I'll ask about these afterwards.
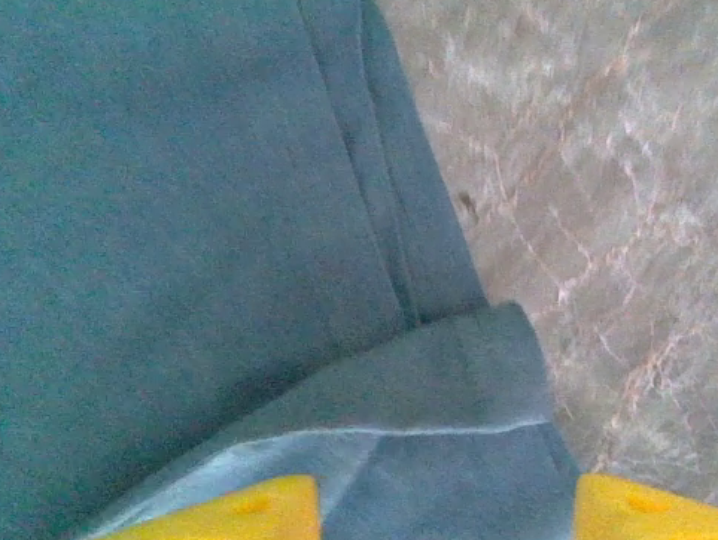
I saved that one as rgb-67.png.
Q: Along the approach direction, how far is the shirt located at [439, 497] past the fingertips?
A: Around 52 mm forward.
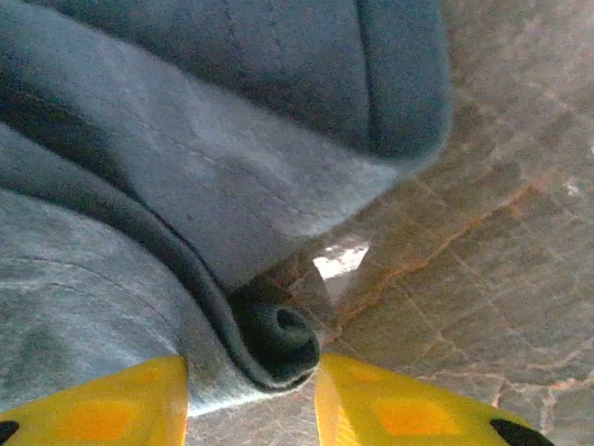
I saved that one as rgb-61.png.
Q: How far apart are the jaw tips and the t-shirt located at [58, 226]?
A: My estimate: 52 mm.
